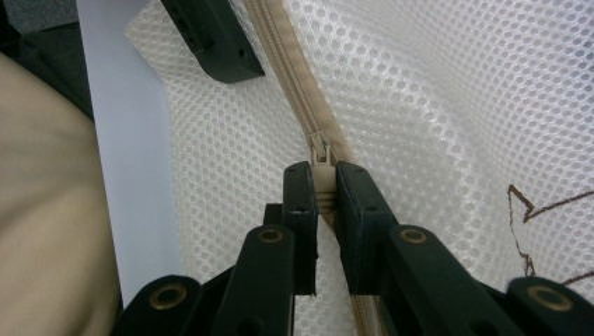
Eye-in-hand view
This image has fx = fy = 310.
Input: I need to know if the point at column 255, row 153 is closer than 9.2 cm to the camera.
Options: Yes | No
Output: No
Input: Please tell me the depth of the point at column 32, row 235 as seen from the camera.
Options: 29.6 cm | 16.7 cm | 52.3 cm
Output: 16.7 cm
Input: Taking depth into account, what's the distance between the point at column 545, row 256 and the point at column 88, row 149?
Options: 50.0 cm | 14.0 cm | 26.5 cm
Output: 26.5 cm
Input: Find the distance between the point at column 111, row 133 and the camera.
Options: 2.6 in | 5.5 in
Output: 5.5 in
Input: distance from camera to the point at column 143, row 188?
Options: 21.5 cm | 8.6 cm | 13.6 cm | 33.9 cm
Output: 13.6 cm
